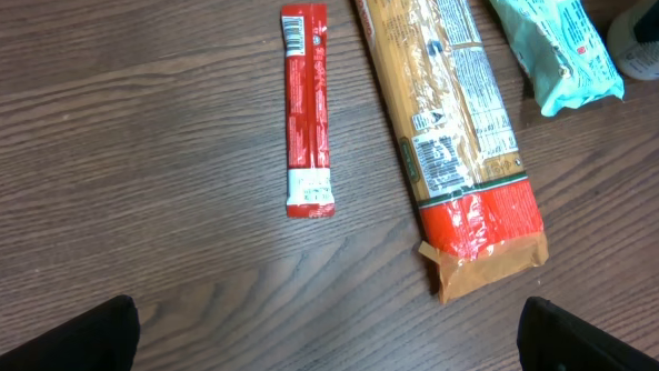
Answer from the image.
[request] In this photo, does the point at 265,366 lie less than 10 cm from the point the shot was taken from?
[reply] No.
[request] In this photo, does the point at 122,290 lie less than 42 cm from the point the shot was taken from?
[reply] Yes.
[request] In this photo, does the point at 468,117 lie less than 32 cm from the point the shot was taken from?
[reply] Yes.
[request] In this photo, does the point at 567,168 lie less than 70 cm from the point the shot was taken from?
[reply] Yes.
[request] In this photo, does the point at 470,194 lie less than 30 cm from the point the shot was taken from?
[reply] Yes.
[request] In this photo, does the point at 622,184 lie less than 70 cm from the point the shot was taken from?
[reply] Yes.
